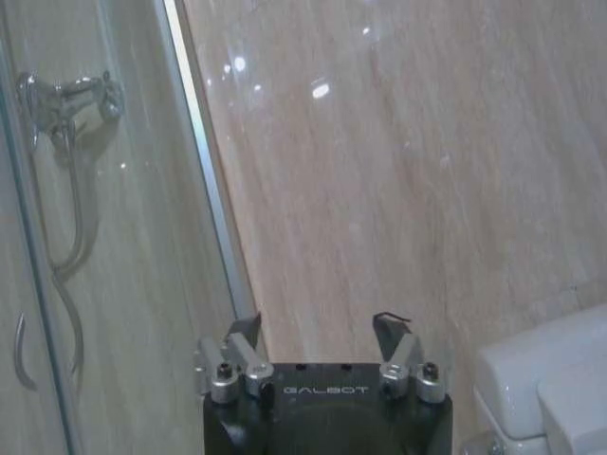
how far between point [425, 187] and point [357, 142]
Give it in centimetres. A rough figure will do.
13 centimeters.

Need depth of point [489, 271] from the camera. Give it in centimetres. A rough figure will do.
50 centimeters.

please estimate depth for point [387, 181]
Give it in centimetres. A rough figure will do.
54 centimeters.

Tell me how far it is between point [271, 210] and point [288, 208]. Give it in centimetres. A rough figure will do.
3 centimeters.

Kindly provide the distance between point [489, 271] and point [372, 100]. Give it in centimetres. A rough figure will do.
30 centimeters.

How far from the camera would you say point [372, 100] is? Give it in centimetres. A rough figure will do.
54 centimeters.

